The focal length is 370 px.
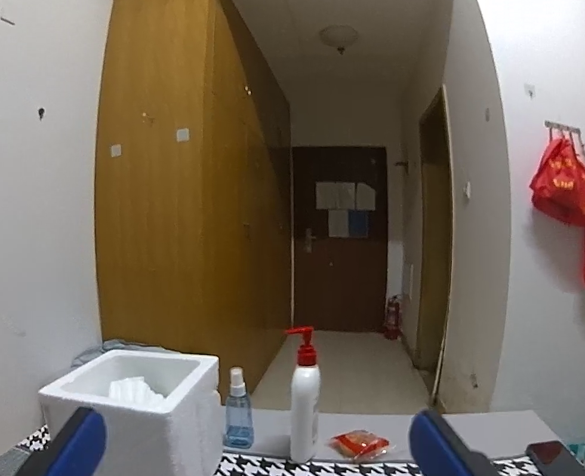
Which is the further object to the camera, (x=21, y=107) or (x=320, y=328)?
(x=320, y=328)

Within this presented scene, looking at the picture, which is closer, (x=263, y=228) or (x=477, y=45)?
(x=477, y=45)

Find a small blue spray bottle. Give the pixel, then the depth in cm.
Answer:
[237, 420], 49.3 cm

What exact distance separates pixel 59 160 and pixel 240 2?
147.5 centimetres

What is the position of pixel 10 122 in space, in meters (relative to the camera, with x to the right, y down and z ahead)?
(-1.042, -0.509, 1.046)

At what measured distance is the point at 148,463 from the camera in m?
0.294

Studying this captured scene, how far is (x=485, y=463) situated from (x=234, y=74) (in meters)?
2.165

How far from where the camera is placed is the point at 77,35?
1371 mm

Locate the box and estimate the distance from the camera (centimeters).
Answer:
[137,438], 29.4 centimeters

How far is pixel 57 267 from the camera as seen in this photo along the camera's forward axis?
1.329 meters

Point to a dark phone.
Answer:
(555,464)

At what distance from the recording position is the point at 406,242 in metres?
3.556

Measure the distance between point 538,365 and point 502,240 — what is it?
541 millimetres

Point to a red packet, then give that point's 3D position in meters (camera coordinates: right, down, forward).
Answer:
[361, 444], at (0.108, 0.294, 0.466)

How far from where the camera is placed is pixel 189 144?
5.042 ft

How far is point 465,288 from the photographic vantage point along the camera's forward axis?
5.820 feet

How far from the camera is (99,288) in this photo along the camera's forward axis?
1.615 m

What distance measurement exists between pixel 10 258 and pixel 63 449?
4.594 ft

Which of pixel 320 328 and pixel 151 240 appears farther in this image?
pixel 320 328

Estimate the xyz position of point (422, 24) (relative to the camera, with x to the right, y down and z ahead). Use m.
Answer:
(0.916, -1.518, 2.124)

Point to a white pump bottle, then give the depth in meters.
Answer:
(305, 408), 0.449 meters

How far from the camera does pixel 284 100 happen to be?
362.3 cm

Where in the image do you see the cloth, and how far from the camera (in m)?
[137,390], 0.414 m
